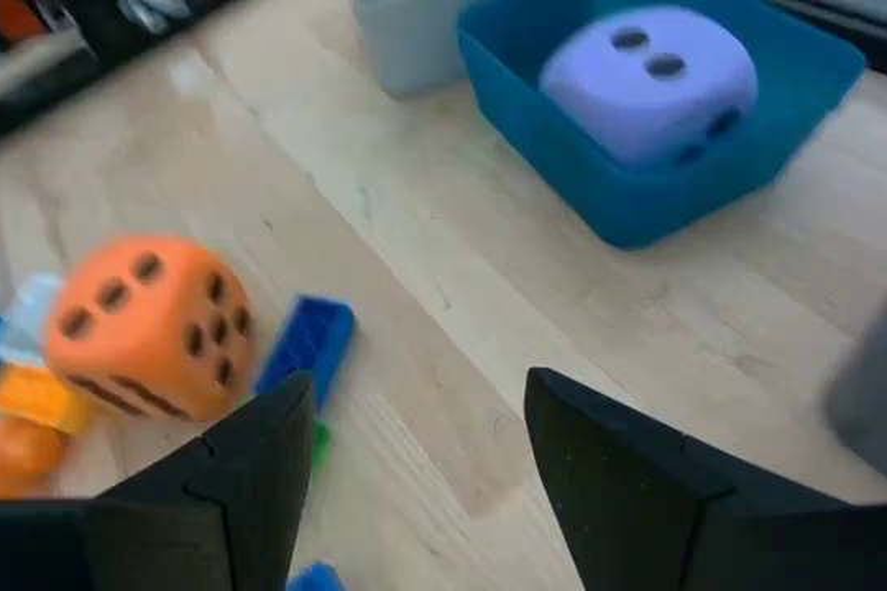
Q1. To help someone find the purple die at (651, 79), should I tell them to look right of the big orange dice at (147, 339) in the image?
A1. yes

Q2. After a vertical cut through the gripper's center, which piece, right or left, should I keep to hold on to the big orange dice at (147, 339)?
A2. left

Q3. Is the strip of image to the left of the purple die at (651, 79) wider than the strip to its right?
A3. yes

